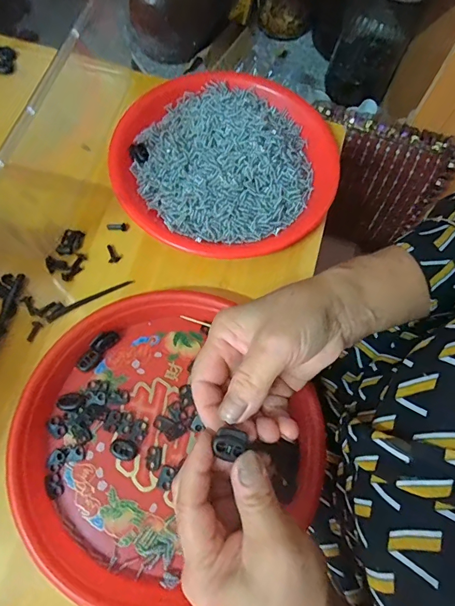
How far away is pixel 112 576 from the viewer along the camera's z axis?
0.954 feet

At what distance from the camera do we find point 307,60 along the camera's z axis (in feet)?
3.699

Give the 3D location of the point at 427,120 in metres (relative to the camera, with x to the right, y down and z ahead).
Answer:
(0.363, -0.331, 0.726)

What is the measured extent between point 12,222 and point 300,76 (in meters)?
0.973

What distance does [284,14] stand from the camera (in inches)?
41.90

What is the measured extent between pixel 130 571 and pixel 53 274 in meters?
0.257

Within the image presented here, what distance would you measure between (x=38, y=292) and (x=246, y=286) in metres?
0.195

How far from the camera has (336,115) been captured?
77.7 centimetres

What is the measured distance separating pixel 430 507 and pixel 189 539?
0.122 m

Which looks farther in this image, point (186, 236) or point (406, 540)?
point (186, 236)

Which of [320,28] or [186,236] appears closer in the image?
[186,236]

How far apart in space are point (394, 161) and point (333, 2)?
0.468 metres

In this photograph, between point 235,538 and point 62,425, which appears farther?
point 62,425

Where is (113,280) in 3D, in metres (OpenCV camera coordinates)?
(-0.109, -0.021, 0.380)

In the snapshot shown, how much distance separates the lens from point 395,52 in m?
0.867

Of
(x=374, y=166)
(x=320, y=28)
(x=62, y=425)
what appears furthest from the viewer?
(x=320, y=28)

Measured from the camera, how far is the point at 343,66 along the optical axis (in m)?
0.978

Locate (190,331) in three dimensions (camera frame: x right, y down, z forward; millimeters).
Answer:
(-34, 26, 363)

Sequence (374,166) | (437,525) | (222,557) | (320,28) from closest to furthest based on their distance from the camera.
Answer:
1. (437,525)
2. (222,557)
3. (374,166)
4. (320,28)

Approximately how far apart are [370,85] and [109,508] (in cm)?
105.1

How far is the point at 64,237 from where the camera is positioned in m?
0.389

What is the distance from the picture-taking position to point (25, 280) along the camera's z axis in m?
0.374

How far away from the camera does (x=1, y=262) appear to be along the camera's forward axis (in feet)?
1.245
